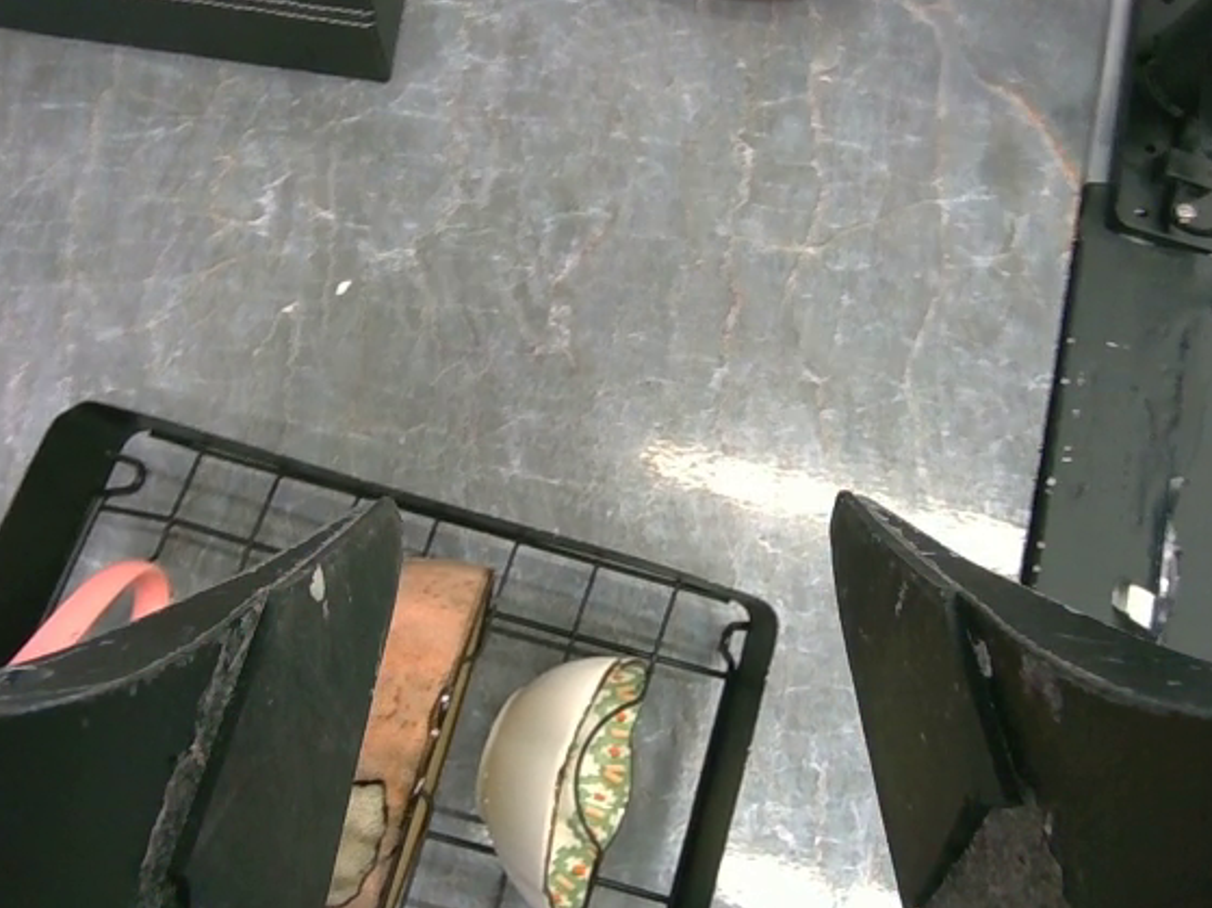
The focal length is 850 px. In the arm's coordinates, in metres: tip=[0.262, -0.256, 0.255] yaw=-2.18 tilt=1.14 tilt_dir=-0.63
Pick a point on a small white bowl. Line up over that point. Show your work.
Small white bowl: at (556, 761)
Going straight down, the gripper lands at: (601, 595)
Gap right in the picture ≈ -0.016 m
Gap up in the picture ≈ -0.060 m
Picture right, in the arm's axes = (cos(yaw), sin(yaw)) = (cos(-2.18), sin(-2.18)) = (-0.572, -0.820)
Picture up, in the arm's axes = (-sin(yaw), cos(yaw)) = (0.820, -0.572)
Move = gap right * picture right + gap up * picture up = -0.016 * (-0.572, -0.820) + (-0.060) * (0.820, -0.572) = (-0.040, 0.047) m
New position = tip + move = (0.262, -0.256) + (-0.040, 0.047) = (0.222, -0.209) m
Length of the move = sqrt((-0.040)^2 + 0.047^2) = 0.062 m
Lined up before the move (within 0.02 m)? 0.062 >= 0.02, so no
